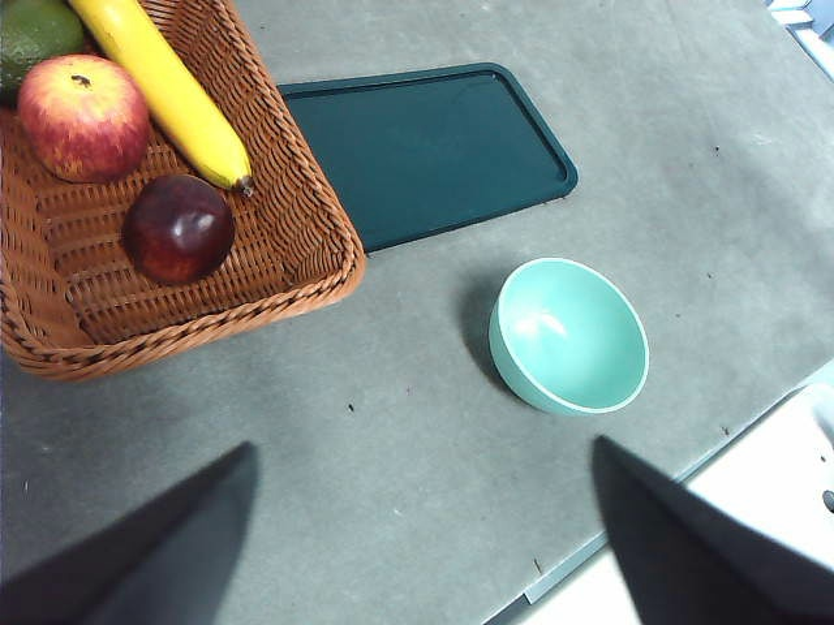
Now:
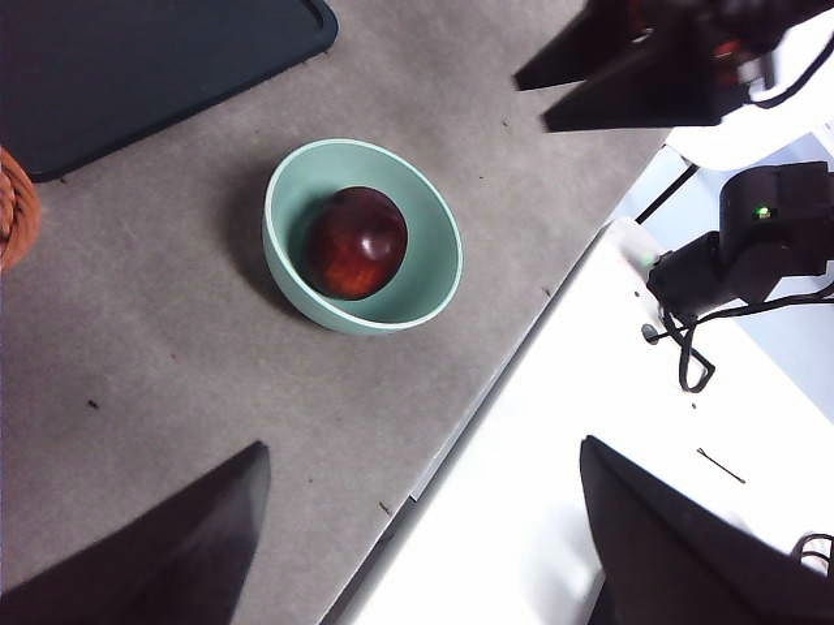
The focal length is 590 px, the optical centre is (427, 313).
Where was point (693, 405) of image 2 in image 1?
out of view
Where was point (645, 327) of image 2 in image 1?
[826, 493]
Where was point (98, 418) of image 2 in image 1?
[352, 418]
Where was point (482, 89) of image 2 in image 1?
[693, 244]
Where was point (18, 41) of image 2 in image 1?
[362, 162]
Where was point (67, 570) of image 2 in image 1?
on the gripper
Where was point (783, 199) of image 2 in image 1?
out of view
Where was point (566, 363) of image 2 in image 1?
[734, 502]
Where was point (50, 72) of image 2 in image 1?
[377, 185]
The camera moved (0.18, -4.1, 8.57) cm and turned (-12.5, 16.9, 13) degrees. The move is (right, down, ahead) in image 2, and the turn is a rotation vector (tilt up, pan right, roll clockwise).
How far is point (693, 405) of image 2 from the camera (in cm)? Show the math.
Same point in image 1: out of view, so can't triangulate
Depth: about 50.9 cm
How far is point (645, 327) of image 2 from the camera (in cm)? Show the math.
Same point in image 1: (826, 493)
Lens distortion: small
With the camera's turn undone = (826, 493) rotated by (12.5, -16.9, -13) degrees = (615, 284)
Parallax in y = 284 - 327 = -43 px
Pixels from centre = 284 - 313 = -29 px
Depth = (focal length * move down - pixels from centre * move ahead) / parallax = (590 * (-4.1) - (-29) * 8.57) / (-43) = (-2419 - (-248.53)) / (-43) = -2170.47 / (-43) = 50.5 cm
